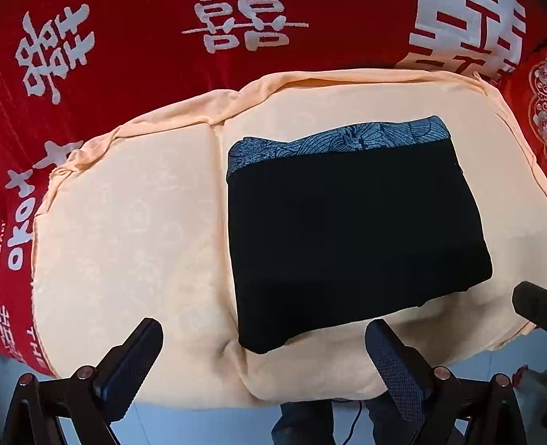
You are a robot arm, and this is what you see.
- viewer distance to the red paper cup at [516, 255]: Not found.
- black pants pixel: [348, 240]
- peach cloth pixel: [134, 232]
